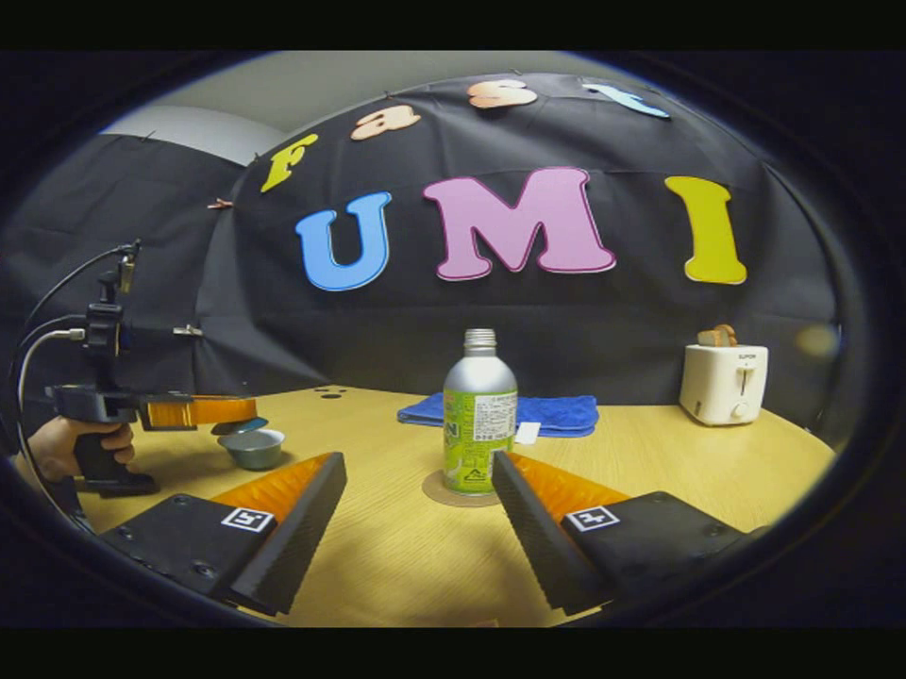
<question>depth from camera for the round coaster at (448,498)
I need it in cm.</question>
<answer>24.5 centimeters</answer>
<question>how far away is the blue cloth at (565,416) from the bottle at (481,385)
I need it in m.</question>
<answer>0.300 meters</answer>
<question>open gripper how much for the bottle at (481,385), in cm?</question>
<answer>6.1 centimeters</answer>
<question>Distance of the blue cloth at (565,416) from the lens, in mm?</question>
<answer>431 millimeters</answer>
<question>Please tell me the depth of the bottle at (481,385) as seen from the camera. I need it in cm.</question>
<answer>22.4 centimeters</answer>
